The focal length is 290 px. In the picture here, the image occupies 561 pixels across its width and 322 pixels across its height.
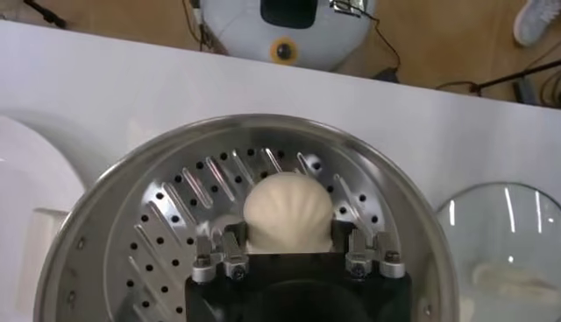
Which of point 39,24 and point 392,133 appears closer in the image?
point 392,133

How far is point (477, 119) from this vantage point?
17.40 inches

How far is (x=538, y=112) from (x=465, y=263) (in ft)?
0.873

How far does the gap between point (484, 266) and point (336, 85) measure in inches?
13.38

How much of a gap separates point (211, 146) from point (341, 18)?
82.0cm

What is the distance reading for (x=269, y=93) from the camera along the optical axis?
16.07 inches

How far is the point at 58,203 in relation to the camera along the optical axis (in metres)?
0.389

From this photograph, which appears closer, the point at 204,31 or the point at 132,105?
the point at 132,105

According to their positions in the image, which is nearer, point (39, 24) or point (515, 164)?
point (515, 164)

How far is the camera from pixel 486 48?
1211 millimetres

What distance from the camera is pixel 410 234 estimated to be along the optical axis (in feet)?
0.840

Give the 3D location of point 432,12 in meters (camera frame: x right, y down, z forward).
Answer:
(0.614, -0.627, 1.168)

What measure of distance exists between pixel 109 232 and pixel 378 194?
0.246 metres

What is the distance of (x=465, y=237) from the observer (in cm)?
45.3

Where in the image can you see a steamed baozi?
[287,213]

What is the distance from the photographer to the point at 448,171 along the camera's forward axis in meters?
0.446

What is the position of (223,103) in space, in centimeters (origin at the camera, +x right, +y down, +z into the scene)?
(-8.3, -8.7, 40.3)

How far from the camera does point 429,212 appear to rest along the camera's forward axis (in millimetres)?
209
